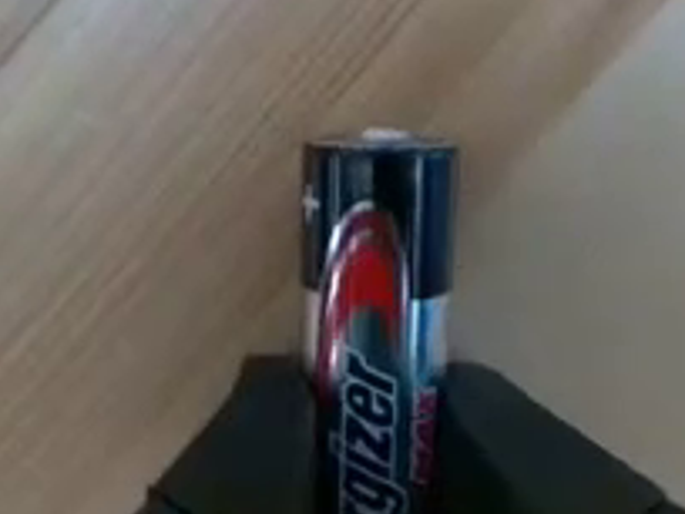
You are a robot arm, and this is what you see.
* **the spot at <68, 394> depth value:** 9.8 cm.
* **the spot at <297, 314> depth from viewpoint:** 9.6 cm.
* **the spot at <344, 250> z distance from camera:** 8.8 cm.
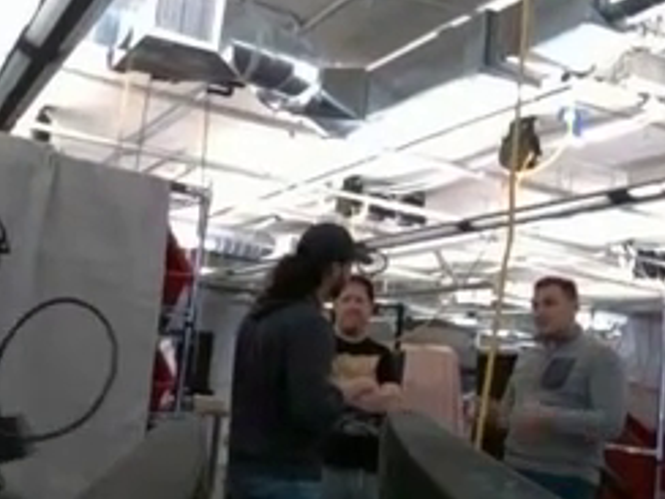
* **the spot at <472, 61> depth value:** 434.7 cm.
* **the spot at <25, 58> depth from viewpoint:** 326.6 cm.
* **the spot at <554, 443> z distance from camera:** 354.1 cm.
